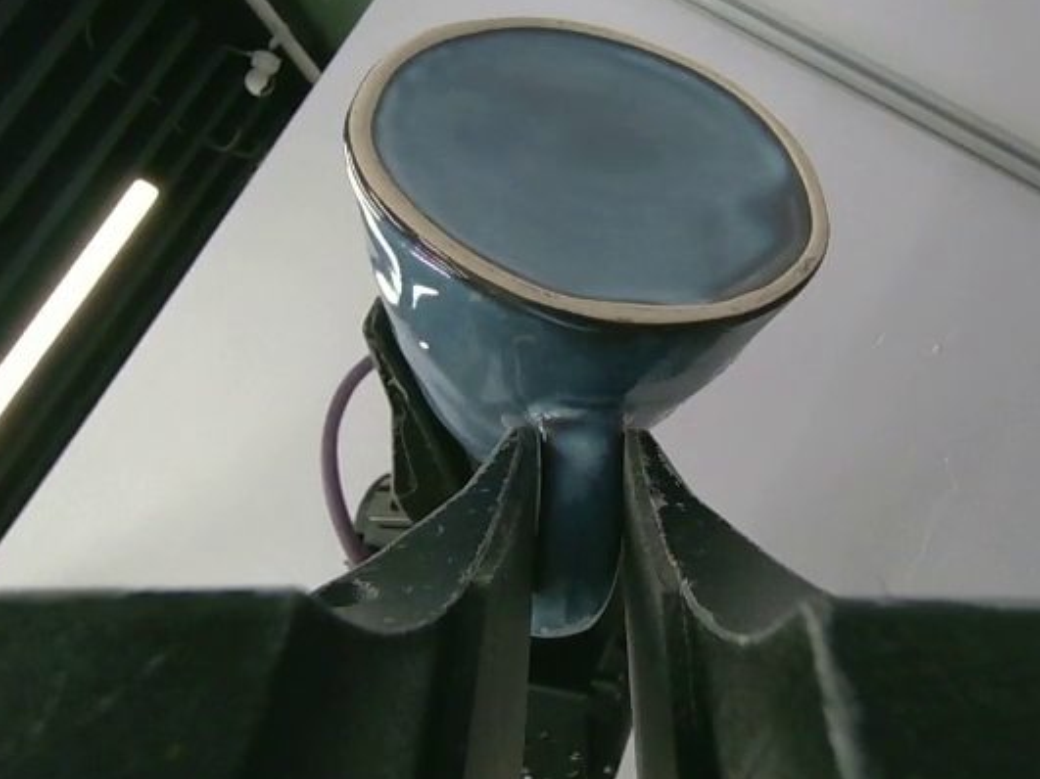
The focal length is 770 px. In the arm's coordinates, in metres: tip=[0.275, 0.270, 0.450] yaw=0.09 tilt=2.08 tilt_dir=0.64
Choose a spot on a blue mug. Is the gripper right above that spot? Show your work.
Blue mug: at (592, 216)
Spot straight below the gripper: (583, 443)
Offset right in the picture ~ 0.036 m
Offset up in the picture ~ -0.008 m (measured parallel to the ground, though from here the point appears above the landing spot)
Picture right, in the arm's axes = (cos(yaw), sin(yaw)) = (cos(0.09), sin(0.09)) = (0.996, 0.090)
Picture up, in the arm's axes = (-sin(yaw), cos(yaw)) = (-0.090, 0.996)
Move = offset right * picture right + offset up * picture up = 0.036 * (0.996, 0.090) + (-0.008) * (-0.090, 0.996) = (0.037, -0.005) m
Goal = tip + move = (0.275, 0.270) + (0.037, -0.005) = (0.312, 0.265) m
Distance to move = sqrt(0.037**2 + (-0.005)**2) = 0.037 m
Lined up (within 0.02 m)? 0.037 >= 0.02, so no
